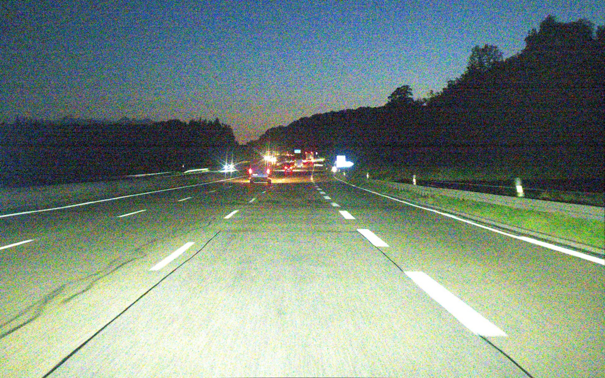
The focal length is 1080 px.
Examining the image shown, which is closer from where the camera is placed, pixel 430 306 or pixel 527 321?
pixel 527 321

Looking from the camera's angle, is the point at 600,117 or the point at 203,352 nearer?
the point at 203,352

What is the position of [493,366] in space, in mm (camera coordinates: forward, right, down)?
(8703, 1558, 1453)

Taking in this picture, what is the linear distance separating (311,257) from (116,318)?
823 cm

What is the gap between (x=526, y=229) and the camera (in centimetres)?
2816

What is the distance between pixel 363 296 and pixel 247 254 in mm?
6461

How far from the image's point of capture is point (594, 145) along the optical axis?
7434 centimetres

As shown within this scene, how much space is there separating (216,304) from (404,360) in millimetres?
4126

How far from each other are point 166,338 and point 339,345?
1.60m

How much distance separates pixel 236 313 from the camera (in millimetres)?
11822

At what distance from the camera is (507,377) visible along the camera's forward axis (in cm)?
823

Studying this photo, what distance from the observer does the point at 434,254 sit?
20.2 metres

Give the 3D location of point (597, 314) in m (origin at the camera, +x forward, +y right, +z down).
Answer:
(11.88, 3.27, 1.42)

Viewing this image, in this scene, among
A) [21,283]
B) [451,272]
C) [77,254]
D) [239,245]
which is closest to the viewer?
[21,283]

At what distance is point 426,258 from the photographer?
759 inches

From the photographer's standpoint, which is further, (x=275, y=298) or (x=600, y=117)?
(x=600, y=117)

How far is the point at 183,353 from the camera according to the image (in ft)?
30.0

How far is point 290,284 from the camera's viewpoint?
14.7 metres

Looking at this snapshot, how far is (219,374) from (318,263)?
32.4 feet

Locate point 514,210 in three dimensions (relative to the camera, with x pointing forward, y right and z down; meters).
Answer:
(33.28, 6.59, 0.79)

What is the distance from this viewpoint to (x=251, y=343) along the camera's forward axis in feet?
32.0

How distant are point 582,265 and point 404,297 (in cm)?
602

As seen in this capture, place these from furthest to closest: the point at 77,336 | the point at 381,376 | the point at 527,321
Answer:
the point at 527,321
the point at 77,336
the point at 381,376
